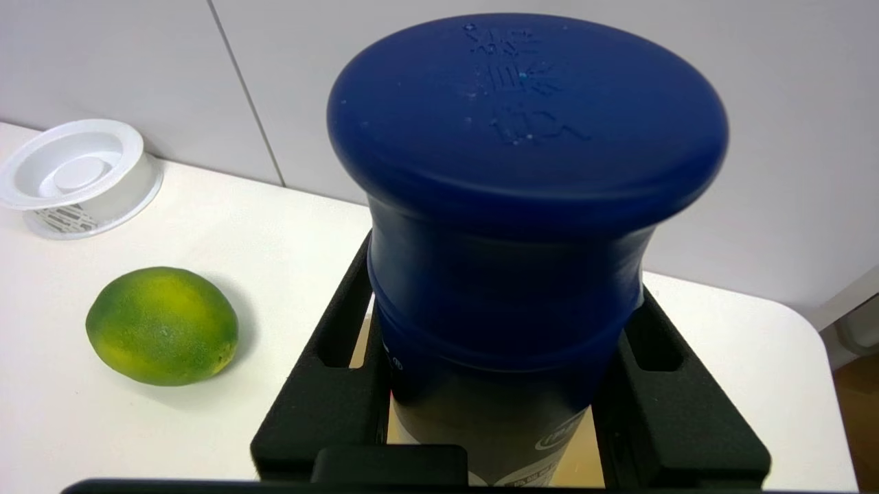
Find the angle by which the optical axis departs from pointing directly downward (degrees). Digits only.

39

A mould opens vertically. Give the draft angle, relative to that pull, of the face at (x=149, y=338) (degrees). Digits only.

55

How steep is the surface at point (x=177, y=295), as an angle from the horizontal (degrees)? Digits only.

25

